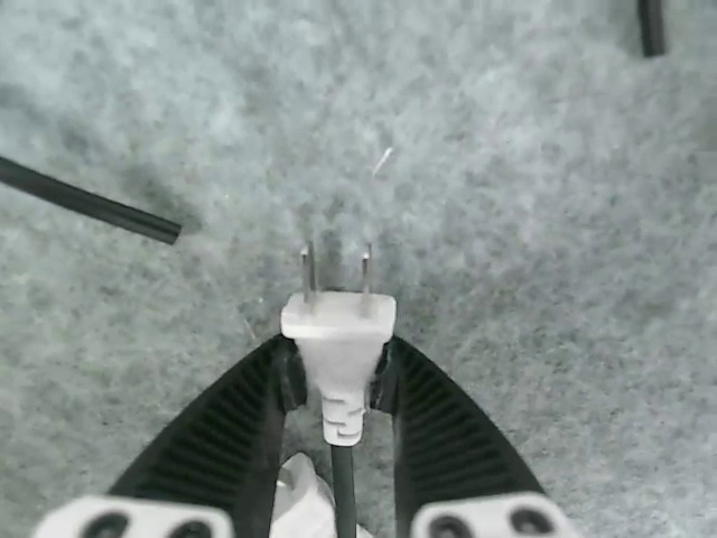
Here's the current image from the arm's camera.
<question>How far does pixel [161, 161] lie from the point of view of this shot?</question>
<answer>around 10.5 centimetres</answer>
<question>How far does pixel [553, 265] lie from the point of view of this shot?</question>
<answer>around 12.0 centimetres</answer>
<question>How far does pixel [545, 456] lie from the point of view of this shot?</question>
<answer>around 14.6 centimetres</answer>
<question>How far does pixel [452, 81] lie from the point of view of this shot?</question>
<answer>around 10.1 centimetres</answer>
